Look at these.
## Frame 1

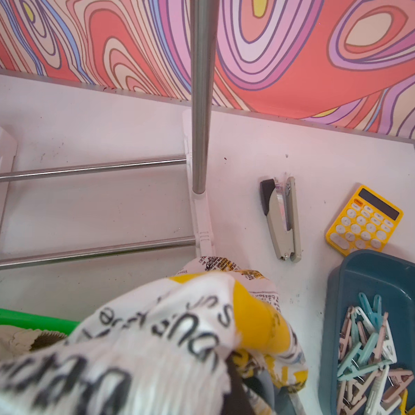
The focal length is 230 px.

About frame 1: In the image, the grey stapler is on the right.
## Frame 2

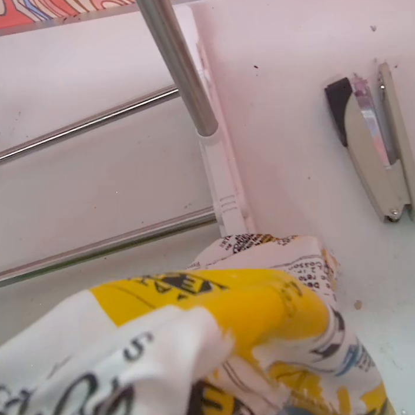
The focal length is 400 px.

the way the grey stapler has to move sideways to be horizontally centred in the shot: left.
